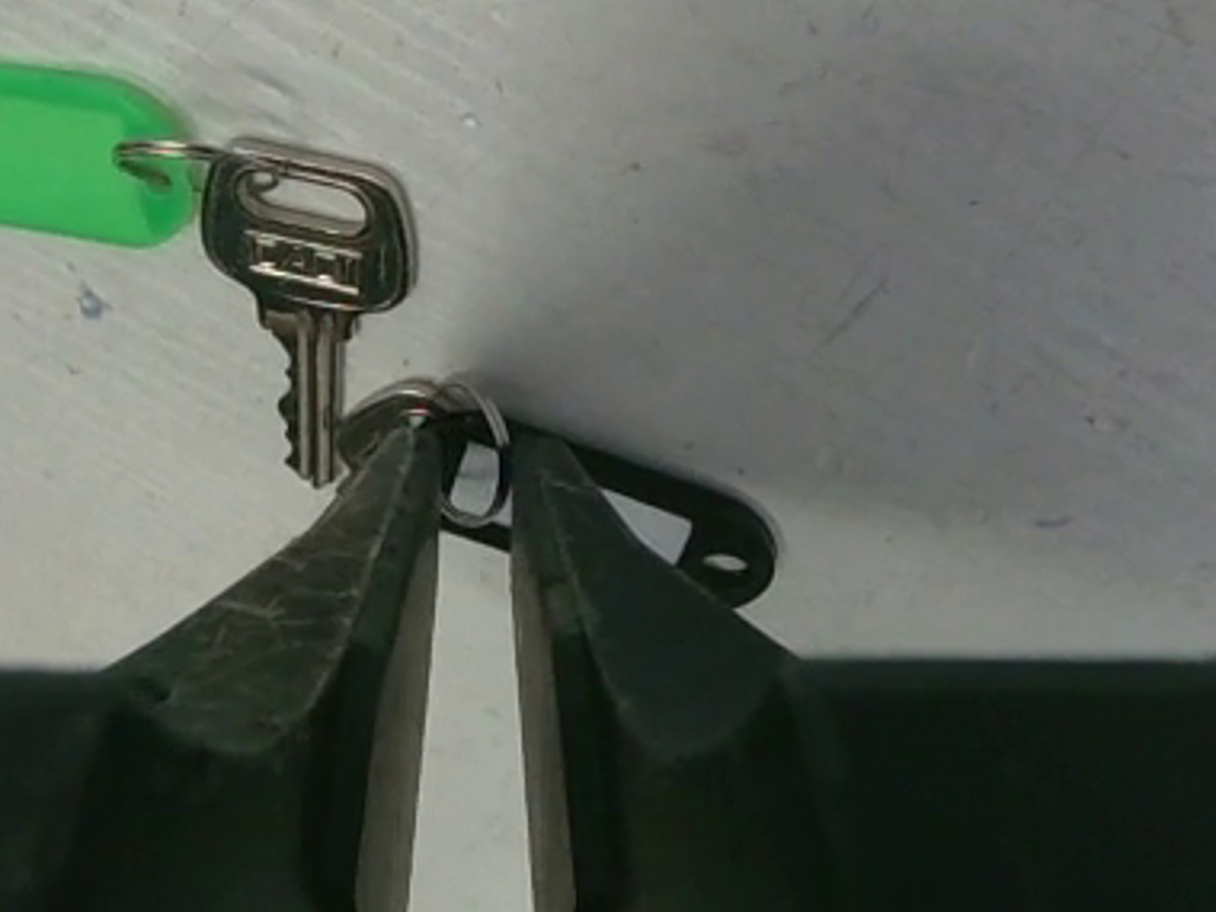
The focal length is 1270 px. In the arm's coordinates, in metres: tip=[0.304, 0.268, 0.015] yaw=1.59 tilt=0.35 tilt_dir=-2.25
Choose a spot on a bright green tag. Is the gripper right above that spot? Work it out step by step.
Bright green tag: pixel (4, 142)
Spot straight below the gripper: (492, 411)
Gap right in the image ≈ -0.060 m
Gap up in the image ≈ 0.028 m
Image right, in the arm's axes = (cos(yaw), sin(yaw)) = (cos(1.59), sin(1.59)) = (-0.019, 1.000)
Image up, in the arm's axes = (-sin(yaw), cos(yaw)) = (-1.000, -0.019)
Move = gap right · image right + gap up · image up = -0.060 · (-0.019, 1.000) + 0.028 · (-1.000, -0.019) = (-0.027, -0.061) m
New position = tip + move = (0.304, 0.268) + (-0.027, -0.061) = (0.277, 0.207) m
Length of the move = √((-0.027)² + (-0.061)²) = 0.067 m
Lined up (within 0.02 m)? 0.067 ≥ 0.02, so no
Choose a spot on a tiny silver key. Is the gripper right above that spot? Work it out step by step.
Tiny silver key: pixel (318, 270)
Spot straight below the gripper: (492, 411)
Gap right in the image ≈ -0.022 m
Gap up in the image ≈ 0.017 m
Image right, in the arm's axes = (cos(yaw), sin(yaw)) = (cos(1.59), sin(1.59)) = (-0.019, 1.000)
Image up, in the arm's axes = (-sin(yaw), cos(yaw)) = (-1.000, -0.019)
Move = gap right · image right + gap up · image up = -0.022 · (-0.019, 1.000) + 0.017 · (-1.000, -0.019) = (-0.017, -0.022) m
New position = tip + move = (0.304, 0.268) + (-0.017, -0.022) = (0.287, 0.246) m
Length of the move = √((-0.017)² + (-0.022)²) = 0.028 m
Lined up (within 0.02 m)? 0.028 ≥ 0.02, so no
